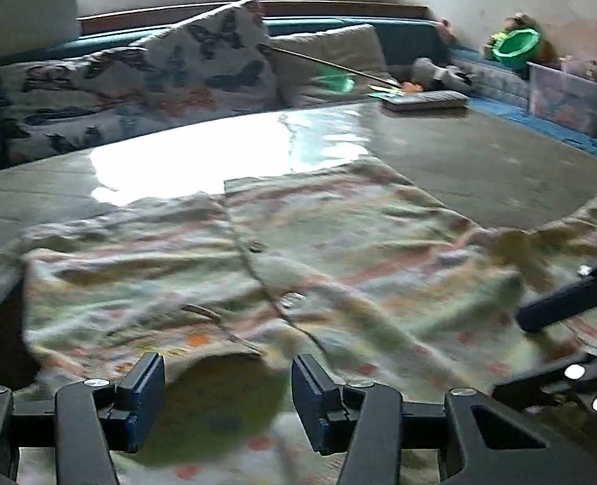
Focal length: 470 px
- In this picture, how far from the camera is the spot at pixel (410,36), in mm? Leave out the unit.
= 2266
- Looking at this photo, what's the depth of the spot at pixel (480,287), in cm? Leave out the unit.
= 27
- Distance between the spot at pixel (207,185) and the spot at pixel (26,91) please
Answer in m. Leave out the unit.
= 1.43
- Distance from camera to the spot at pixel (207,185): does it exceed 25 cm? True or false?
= true
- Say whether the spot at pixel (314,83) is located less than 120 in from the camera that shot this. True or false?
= true
